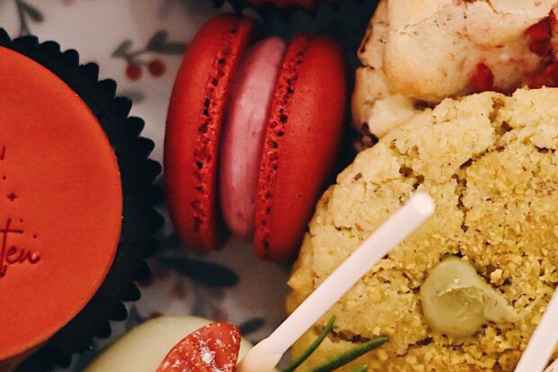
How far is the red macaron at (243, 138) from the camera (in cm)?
50.2
